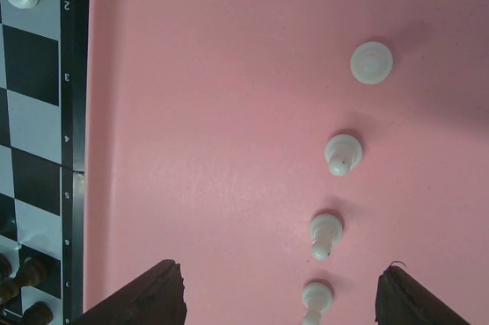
- How should the jaws travel relative to themselves to get to the white pawn seen at (x=317, y=293)?
- Right: 0.7 inches / down: 2.5 inches / forward: 2.2 inches.
- How should the jaws travel relative to themselves to get to the board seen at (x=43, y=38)?
- Left: 4.4 inches / up: 2.2 inches / forward: 3.6 inches.
